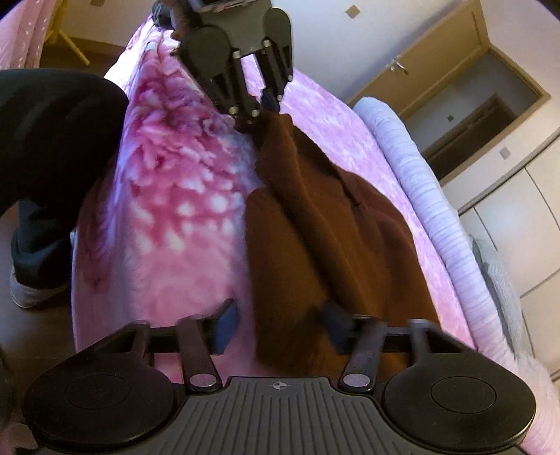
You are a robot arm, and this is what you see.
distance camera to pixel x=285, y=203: 196 millimetres.
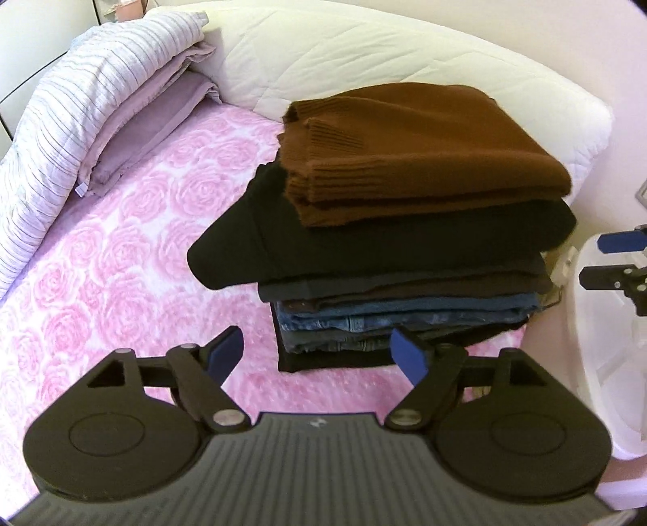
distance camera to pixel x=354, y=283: 250 millimetres.
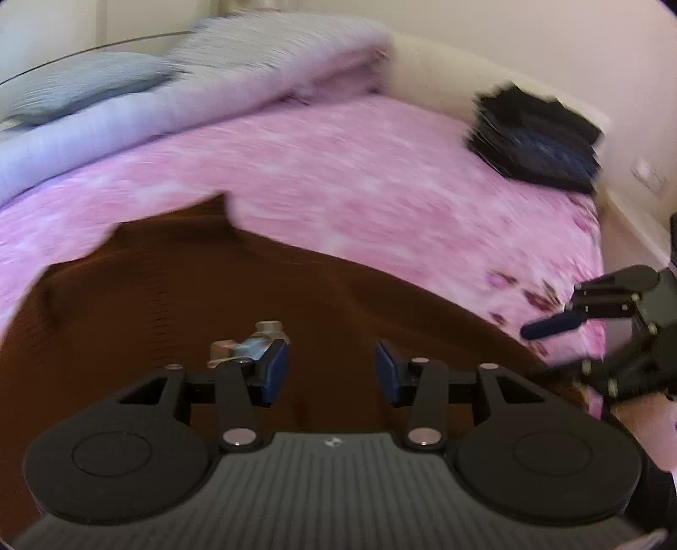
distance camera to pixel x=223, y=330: 231 millimetres.
